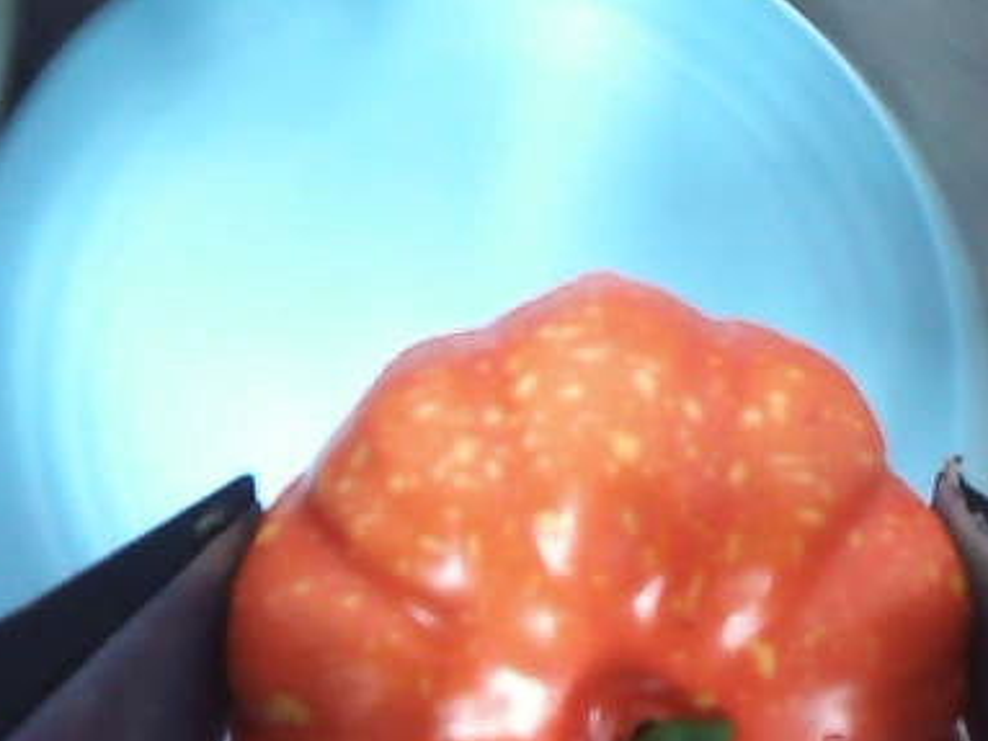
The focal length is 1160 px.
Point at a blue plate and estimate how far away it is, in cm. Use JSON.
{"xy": [398, 158], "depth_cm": 25.3}
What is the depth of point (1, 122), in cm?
22.6
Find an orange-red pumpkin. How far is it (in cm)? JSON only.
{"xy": [599, 600], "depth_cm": 9.6}
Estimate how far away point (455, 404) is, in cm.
10.5
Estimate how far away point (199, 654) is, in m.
0.11
